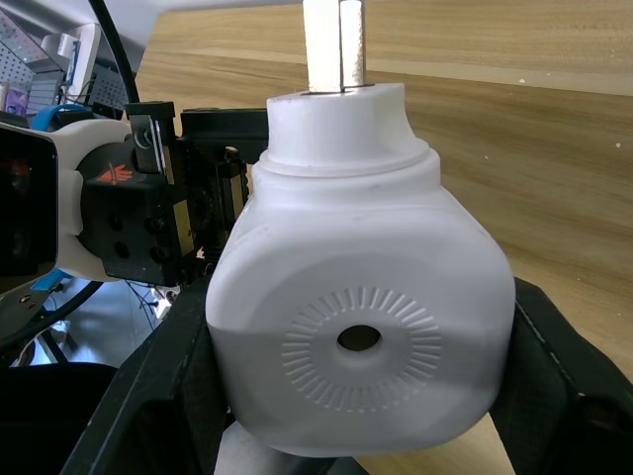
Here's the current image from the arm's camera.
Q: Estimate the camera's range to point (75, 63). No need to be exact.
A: 35 inches
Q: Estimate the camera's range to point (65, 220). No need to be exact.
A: 5 inches
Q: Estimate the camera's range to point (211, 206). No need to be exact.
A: 6 inches
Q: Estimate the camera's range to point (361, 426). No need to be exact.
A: 3 inches
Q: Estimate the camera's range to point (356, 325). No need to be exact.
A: 3 inches
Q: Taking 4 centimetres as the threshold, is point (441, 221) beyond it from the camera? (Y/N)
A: Y
